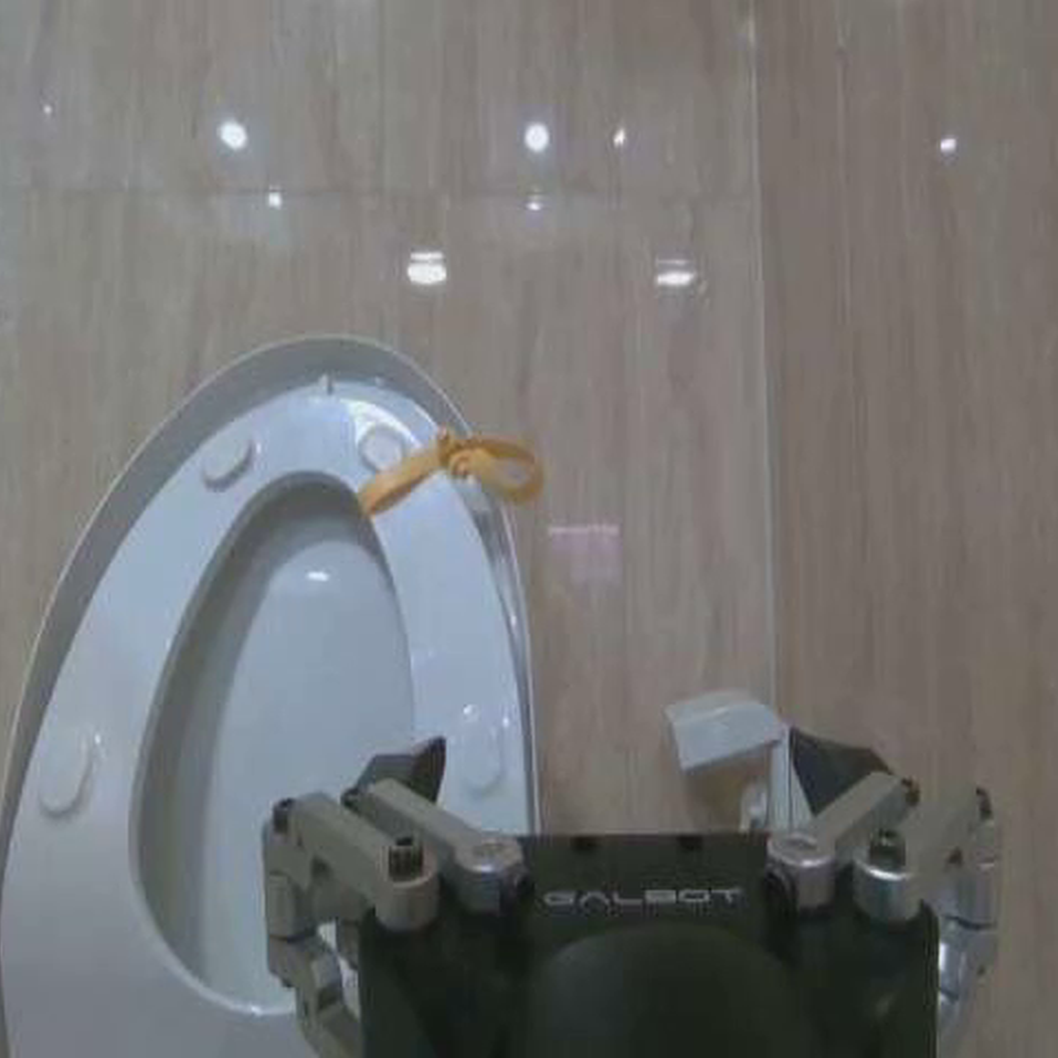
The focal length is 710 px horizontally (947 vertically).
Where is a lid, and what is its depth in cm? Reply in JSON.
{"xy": [257, 705], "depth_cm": 59.0}
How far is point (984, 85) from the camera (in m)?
0.480
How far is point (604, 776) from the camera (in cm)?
90.0
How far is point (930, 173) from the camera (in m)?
0.542
